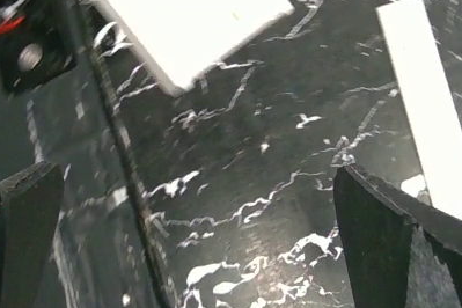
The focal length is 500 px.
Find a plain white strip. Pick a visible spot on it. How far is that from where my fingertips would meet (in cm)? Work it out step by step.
Where the fingertips would meet: pixel (195, 172), depth ~ 14.9 cm
Plain white strip: pixel (444, 156), depth ~ 31.6 cm
Ahead = object depth - fingertip depth = 31.6 - 14.9 = 16.7 cm
Right of the fingertips ~ 14.8 cm
Down from the fingertips ~ 1.0 cm
Straight-line distance = sqrt(ahead**2 + right**2 + down**2) = sqrt(16.7**2 + 14.8**2 + 1.0**2) = 22.3 cm
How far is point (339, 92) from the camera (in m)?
0.34
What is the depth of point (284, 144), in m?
0.35
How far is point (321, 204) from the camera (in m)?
0.33
